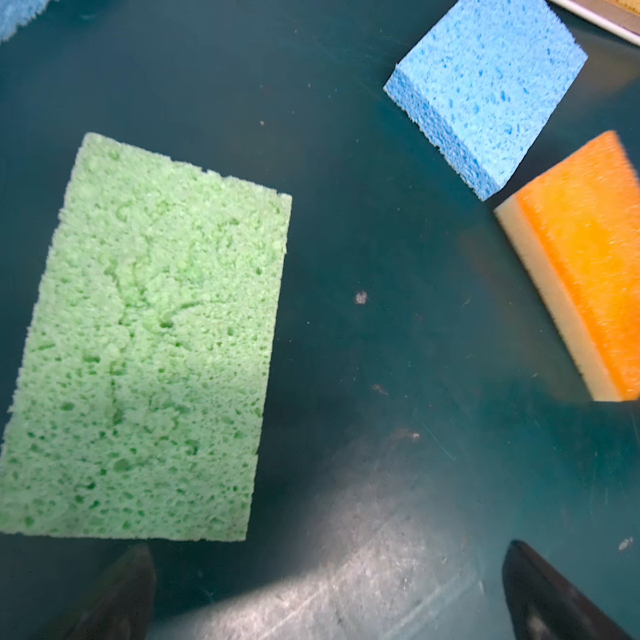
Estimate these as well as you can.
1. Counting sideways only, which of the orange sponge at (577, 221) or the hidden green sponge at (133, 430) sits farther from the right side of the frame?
the hidden green sponge
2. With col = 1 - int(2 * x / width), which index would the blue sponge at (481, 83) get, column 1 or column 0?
column 0
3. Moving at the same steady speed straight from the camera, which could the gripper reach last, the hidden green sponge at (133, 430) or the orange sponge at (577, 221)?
the orange sponge
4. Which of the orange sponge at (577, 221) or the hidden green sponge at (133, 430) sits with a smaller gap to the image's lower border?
the hidden green sponge
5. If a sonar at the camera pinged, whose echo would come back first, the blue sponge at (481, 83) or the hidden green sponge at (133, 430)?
the hidden green sponge
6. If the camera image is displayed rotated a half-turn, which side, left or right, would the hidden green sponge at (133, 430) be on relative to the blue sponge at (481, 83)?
right
